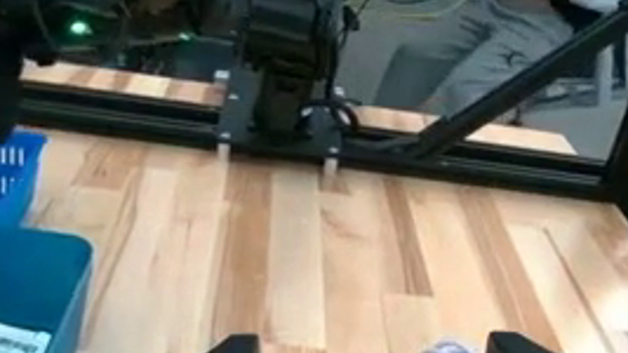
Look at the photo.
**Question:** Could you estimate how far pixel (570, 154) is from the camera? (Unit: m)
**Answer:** 0.857 m

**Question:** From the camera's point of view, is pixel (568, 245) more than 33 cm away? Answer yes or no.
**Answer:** yes

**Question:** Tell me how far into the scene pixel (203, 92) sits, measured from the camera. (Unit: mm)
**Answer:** 896 mm

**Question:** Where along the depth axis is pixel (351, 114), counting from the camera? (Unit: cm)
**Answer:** 84.7 cm

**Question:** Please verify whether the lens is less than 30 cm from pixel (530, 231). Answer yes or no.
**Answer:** no

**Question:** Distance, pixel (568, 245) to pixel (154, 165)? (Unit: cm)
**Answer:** 39.9 cm

